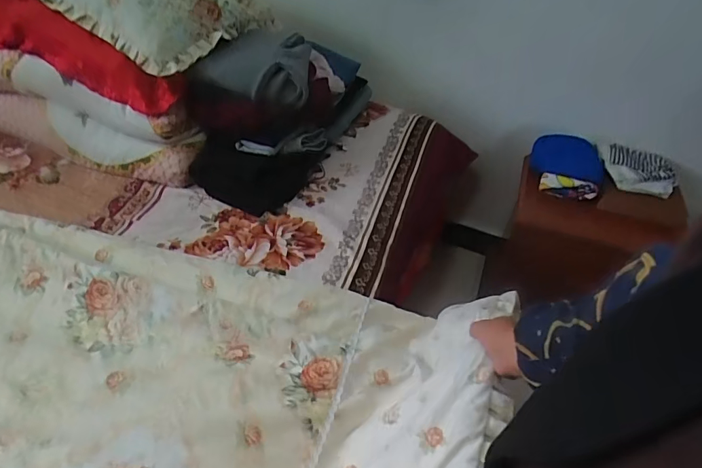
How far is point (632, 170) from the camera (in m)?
1.14
